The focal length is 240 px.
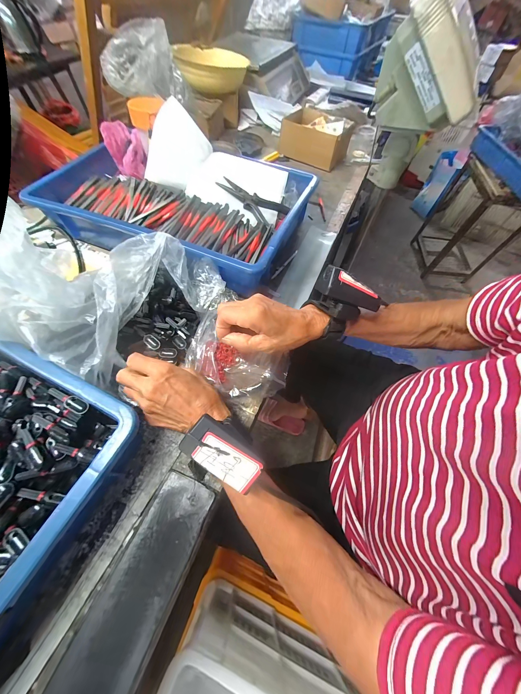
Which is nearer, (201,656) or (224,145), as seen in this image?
(201,656)

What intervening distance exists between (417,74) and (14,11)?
1945 mm

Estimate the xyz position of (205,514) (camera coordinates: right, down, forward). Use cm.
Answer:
(-5.5, 16.7, 24.2)

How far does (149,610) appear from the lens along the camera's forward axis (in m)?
0.205

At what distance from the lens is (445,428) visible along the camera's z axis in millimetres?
211

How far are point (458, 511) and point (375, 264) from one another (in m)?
1.425

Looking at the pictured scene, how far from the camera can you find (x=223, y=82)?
1.995 ft

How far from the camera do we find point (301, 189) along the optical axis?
1.488 ft

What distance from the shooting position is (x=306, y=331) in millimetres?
268

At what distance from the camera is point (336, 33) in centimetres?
86.6

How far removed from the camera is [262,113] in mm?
669

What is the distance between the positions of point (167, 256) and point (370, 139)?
69.6cm

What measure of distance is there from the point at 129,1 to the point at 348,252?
84.5 centimetres

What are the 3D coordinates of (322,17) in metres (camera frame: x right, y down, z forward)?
(0.218, -1.154, 0.850)

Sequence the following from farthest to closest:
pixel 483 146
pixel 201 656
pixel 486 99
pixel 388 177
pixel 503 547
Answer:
pixel 486 99, pixel 483 146, pixel 388 177, pixel 201 656, pixel 503 547

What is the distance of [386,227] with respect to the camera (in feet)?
5.191

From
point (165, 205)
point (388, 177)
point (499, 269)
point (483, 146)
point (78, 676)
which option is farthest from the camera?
point (499, 269)

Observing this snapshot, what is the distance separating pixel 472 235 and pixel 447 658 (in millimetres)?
1908

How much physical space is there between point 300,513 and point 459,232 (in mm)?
1333

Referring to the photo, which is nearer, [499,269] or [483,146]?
[483,146]

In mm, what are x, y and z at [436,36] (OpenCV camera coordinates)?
(223, -394, 307)

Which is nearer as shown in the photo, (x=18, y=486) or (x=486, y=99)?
(x=18, y=486)

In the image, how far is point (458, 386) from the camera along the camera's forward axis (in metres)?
0.221
